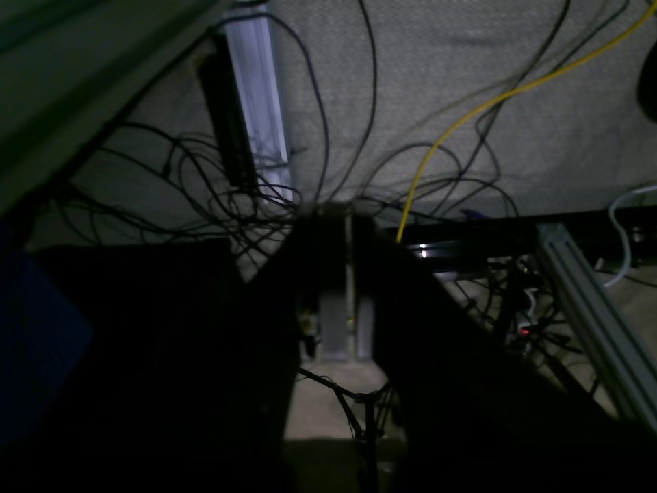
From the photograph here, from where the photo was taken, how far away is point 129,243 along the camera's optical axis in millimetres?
754

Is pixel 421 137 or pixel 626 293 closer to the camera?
pixel 421 137

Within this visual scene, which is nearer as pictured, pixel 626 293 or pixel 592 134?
pixel 592 134

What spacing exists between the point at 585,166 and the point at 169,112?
678 mm

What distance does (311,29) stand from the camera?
483mm

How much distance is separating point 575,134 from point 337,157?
1.253 feet

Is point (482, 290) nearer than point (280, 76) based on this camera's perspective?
No

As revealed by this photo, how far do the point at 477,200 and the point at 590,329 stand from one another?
0.895 ft

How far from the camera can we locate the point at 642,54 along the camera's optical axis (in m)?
0.493

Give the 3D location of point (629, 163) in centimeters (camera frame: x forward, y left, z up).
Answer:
(61.1, -51.3, 14.0)

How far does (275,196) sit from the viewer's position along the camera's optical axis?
2.101ft

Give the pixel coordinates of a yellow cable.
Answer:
(460, 122)

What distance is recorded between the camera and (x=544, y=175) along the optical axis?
0.632m

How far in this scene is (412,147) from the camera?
59.9 cm

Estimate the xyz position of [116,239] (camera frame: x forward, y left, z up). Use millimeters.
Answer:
(748, 411, 14)

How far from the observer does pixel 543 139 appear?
58.5 centimetres

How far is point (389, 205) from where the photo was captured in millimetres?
680

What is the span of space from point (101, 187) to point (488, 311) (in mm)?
801
